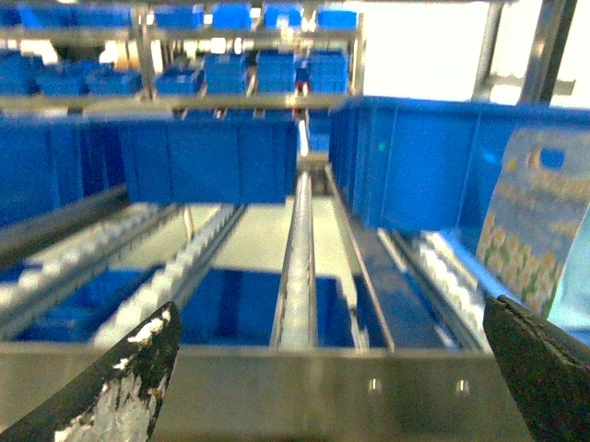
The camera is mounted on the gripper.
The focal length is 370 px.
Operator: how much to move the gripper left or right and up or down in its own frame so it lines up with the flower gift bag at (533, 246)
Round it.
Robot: right 0.19 metres and down 0.10 metres
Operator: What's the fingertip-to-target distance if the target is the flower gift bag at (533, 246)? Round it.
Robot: 0.28 metres
